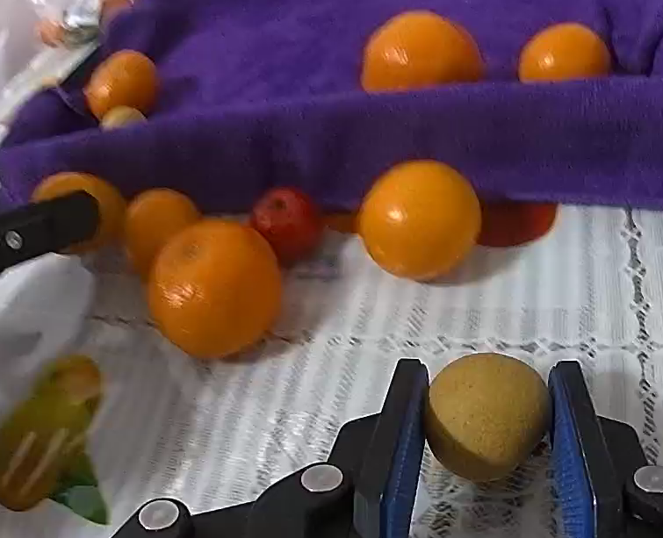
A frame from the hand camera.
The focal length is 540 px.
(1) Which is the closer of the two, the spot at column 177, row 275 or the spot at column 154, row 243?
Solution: spot at column 177, row 275
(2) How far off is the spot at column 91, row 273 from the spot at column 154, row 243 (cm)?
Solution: 6.2
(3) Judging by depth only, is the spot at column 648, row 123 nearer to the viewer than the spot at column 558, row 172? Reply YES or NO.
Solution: YES
